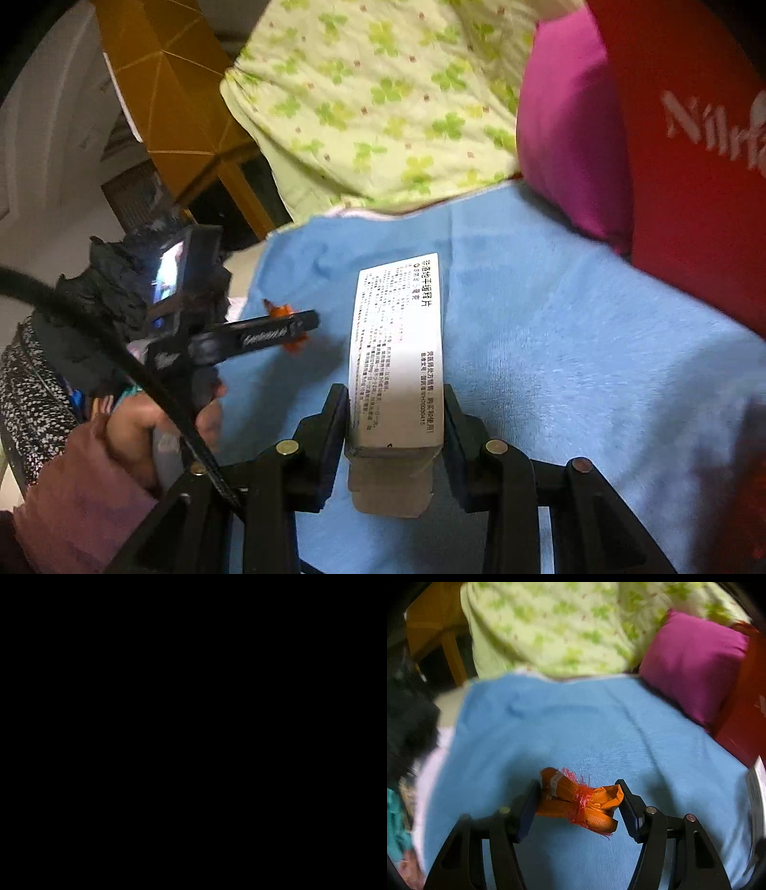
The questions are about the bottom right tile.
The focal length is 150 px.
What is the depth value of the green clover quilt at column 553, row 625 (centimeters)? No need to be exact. 54 cm
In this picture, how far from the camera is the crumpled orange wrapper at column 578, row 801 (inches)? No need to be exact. 4 in
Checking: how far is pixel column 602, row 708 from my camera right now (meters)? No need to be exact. 0.35 m
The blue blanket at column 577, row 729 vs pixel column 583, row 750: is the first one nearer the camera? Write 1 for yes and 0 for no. 0
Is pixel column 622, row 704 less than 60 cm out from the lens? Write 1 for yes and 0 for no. 1
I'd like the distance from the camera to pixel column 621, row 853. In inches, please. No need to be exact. 6 in
